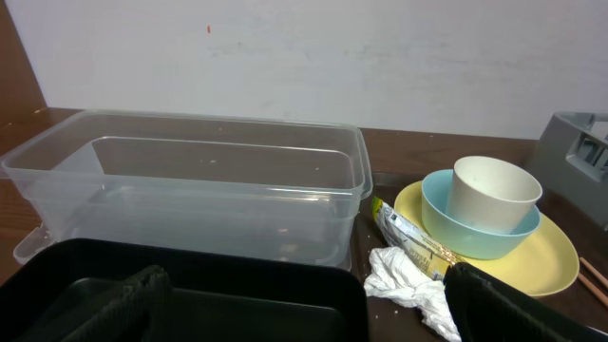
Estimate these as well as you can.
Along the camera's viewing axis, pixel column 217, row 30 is 53.6 cm out.
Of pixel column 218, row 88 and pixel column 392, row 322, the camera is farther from pixel column 218, row 88.
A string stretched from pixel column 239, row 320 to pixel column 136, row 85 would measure 52.5 cm.
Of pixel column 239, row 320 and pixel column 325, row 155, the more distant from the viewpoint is pixel column 325, row 155.
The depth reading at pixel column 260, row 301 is 26.7 cm.
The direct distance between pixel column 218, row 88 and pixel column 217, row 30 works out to 10.3 cm.
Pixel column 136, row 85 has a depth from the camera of 59.4 cm.
